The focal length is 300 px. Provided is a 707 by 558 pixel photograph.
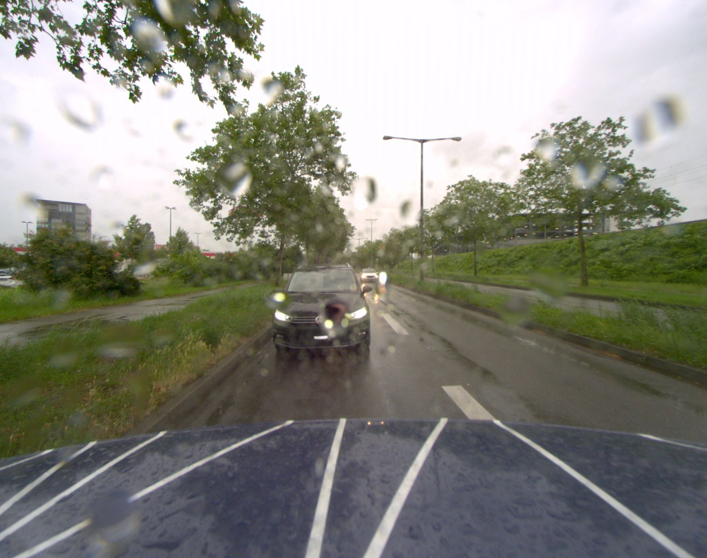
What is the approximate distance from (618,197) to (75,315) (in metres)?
25.5

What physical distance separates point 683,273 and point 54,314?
3738 cm

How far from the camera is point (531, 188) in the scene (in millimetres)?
21287

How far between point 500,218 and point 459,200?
515 centimetres

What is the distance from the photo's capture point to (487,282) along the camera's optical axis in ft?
87.0

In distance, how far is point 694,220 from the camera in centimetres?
3132

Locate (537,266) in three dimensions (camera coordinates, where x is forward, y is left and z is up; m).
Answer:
(43.34, -25.90, 1.77)

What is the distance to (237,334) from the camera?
21.7 feet

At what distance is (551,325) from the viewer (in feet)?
23.0

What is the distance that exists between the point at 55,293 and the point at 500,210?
35.4 m

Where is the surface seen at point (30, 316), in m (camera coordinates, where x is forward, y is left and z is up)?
(9.17, 10.25, -1.21)

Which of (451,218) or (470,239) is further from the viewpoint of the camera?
(470,239)

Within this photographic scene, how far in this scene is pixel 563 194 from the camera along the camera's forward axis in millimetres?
19375

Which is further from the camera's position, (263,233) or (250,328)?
(263,233)

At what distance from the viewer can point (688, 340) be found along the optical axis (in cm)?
430

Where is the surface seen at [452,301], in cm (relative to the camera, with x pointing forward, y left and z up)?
(1237, -399, -90)

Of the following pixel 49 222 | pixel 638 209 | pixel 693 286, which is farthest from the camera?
pixel 693 286

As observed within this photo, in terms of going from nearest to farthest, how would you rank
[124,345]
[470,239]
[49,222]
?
1. [124,345]
2. [49,222]
3. [470,239]

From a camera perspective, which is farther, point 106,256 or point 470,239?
point 470,239

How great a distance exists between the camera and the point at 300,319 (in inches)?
198

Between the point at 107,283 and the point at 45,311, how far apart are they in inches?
160

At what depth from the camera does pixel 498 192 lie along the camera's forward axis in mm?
30251

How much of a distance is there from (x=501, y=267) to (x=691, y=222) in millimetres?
21430
